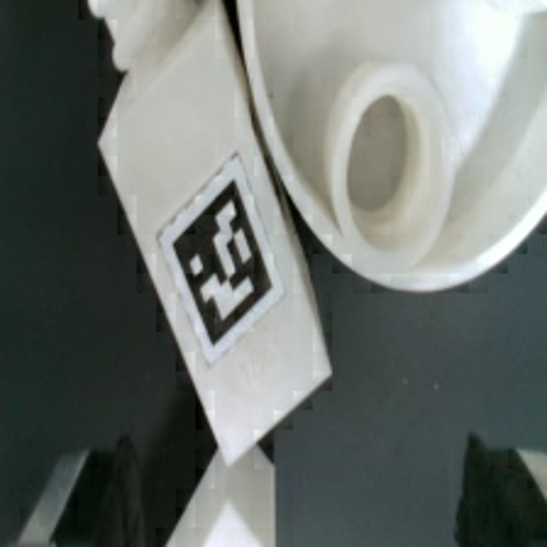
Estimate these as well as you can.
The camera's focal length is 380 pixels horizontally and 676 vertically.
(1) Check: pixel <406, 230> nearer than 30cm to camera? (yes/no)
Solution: yes
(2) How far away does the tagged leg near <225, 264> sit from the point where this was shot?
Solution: 10.5cm
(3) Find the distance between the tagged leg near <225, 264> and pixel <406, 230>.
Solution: 5.2cm
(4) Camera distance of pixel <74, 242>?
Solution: 13.7cm
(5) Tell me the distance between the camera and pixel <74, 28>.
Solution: 12.5cm
